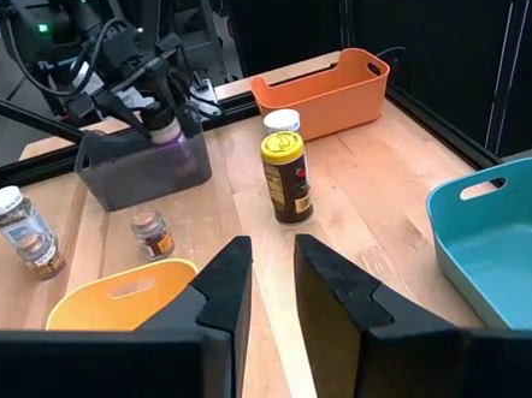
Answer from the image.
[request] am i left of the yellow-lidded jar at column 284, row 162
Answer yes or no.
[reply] yes
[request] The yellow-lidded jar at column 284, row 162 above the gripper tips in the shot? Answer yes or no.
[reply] Yes.
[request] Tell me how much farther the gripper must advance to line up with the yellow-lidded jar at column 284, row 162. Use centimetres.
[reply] Still 31.4 centimetres.
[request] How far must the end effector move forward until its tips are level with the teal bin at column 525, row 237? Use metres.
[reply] It's 0.246 metres.
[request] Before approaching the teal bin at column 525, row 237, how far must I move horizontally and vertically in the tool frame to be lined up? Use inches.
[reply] You'd move 10.9 inches right and 5.1 inches down.
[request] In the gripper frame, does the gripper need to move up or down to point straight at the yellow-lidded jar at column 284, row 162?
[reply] The gripper should go down.
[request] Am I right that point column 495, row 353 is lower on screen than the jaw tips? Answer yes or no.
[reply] Yes.
